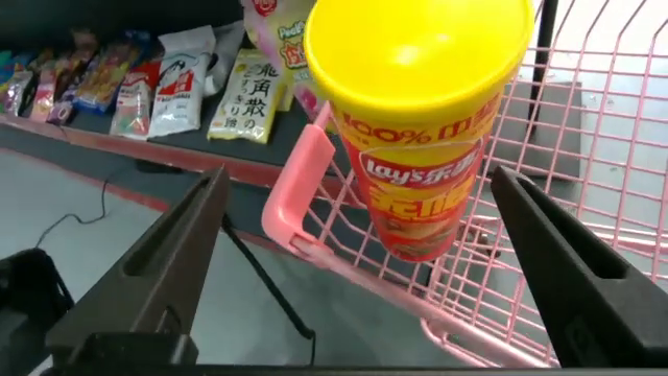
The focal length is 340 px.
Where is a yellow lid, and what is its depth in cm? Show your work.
Position in the image: (407, 56)
Opposite edges: (308, 60), (520, 60)
Size in pixels = 520 - 308 = 212 px
Actual size ≈ 6.0 cm
Distance from the camera = focal length × actual size / size in pixels = 340 × 6.0 / 212 = 9.6 cm
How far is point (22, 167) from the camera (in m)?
1.79
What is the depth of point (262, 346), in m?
0.96
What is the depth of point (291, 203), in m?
0.20
